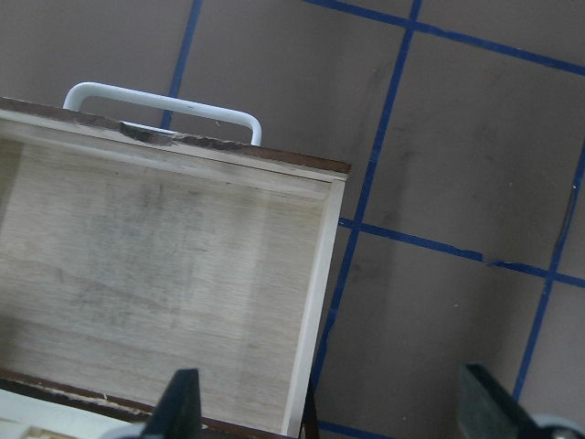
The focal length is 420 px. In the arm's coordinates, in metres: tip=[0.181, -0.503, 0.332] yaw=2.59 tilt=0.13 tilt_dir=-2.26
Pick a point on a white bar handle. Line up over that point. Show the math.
White bar handle: pixel (82, 91)
Where the gripper would land: (308, 297)
Gap right in the picture: about -0.182 m
Gap up in the picture: about 0.173 m
Picture right, in the arm's axes = (cos(yaw), sin(yaw)) = (cos(2.59), sin(2.59)) = (-0.852, 0.524)
Picture up, in the arm's axes = (-sin(yaw), cos(yaw)) = (-0.524, -0.852)
Move = gap right * picture right + gap up * picture up = -0.182 * (-0.852, 0.524) + 0.173 * (-0.524, -0.852) = (0.064, -0.243) m
Goal = tip + move = (0.181, -0.503) + (0.064, -0.243) = (0.245, -0.746) m
Distance to move = sqrt(0.064^2 + (-0.243)^2) = 0.251 m
Lined up already (within 0.02 m)? 0.251 >= 0.02, so no
